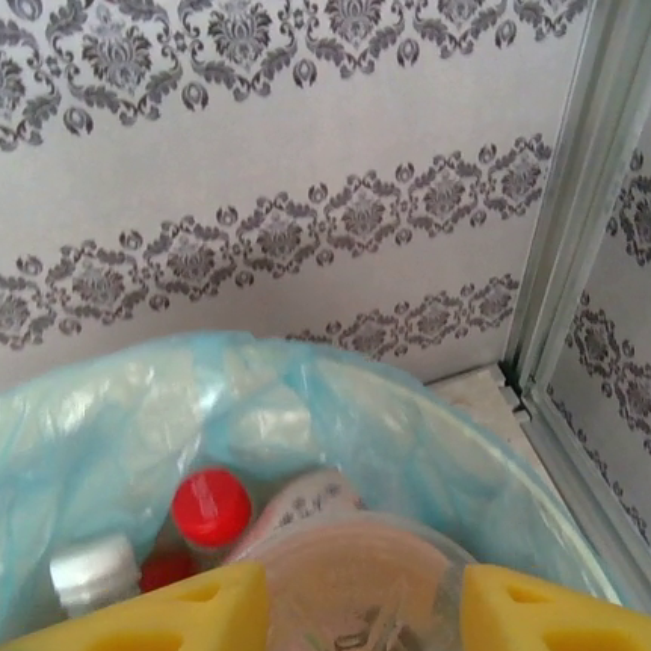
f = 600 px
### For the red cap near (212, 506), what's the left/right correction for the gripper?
Left 6.0 cm

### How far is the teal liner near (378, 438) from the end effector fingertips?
12.7 cm

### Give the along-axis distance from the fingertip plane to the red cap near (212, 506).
11.9 cm

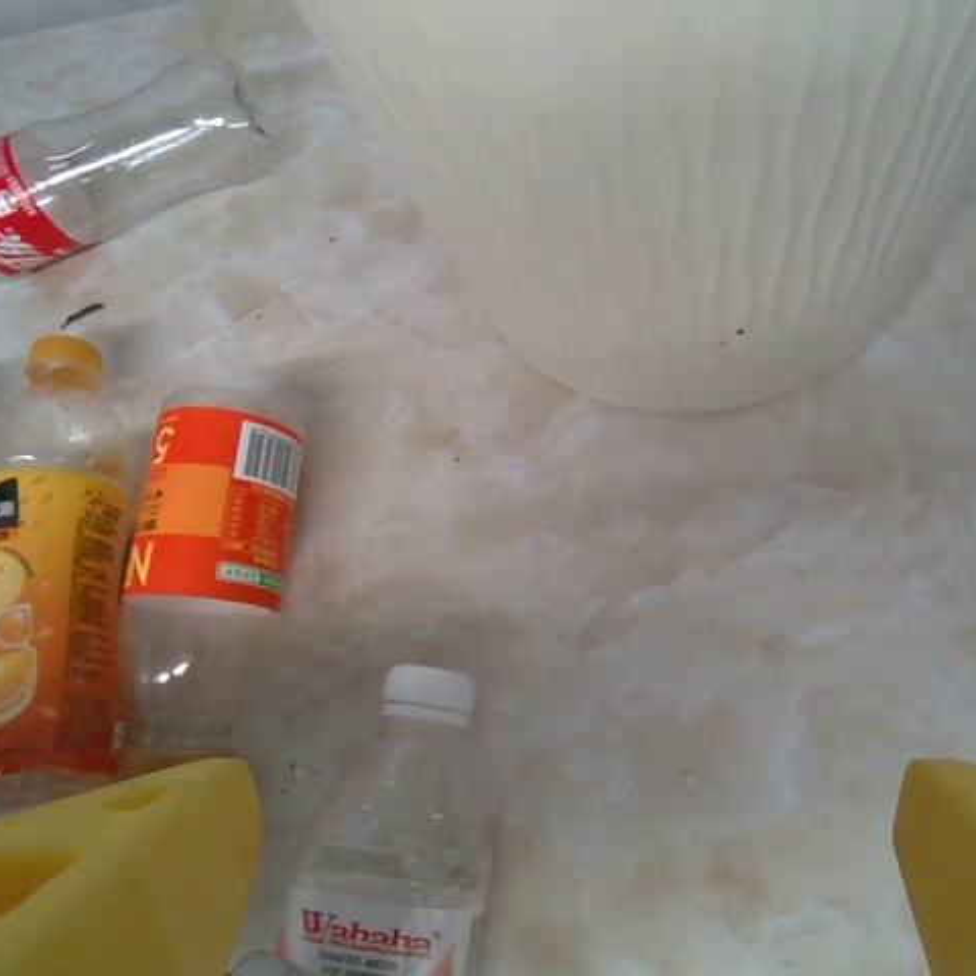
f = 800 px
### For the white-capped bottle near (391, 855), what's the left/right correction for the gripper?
Left 6.4 cm

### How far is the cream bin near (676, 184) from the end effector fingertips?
16.4 cm

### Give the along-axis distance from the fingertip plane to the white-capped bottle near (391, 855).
12.9 cm

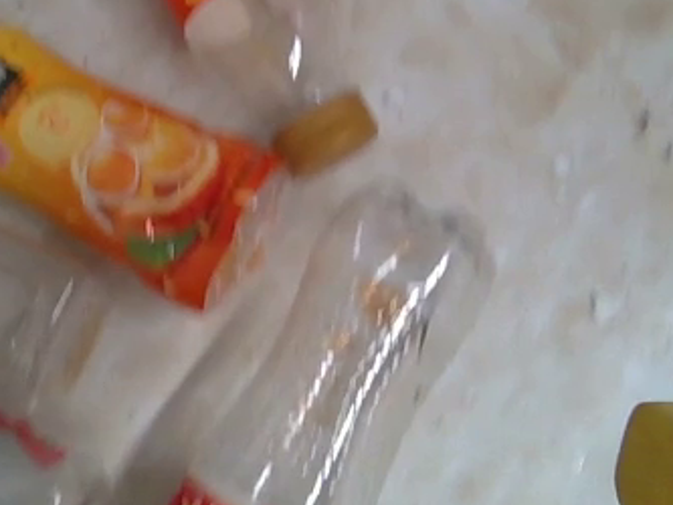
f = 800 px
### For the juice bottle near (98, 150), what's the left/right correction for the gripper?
Left 4.9 cm

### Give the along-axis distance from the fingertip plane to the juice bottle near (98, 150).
17.4 cm

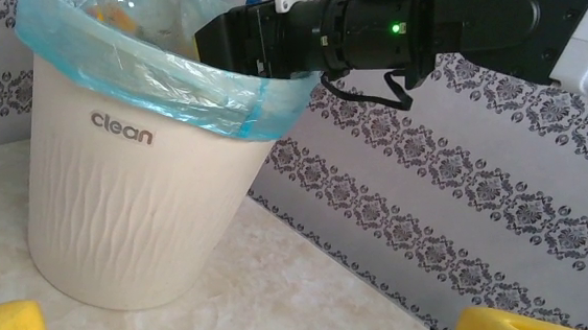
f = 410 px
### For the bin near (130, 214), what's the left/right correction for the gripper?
Left 10.5 cm

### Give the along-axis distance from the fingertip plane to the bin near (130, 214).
23.9 cm

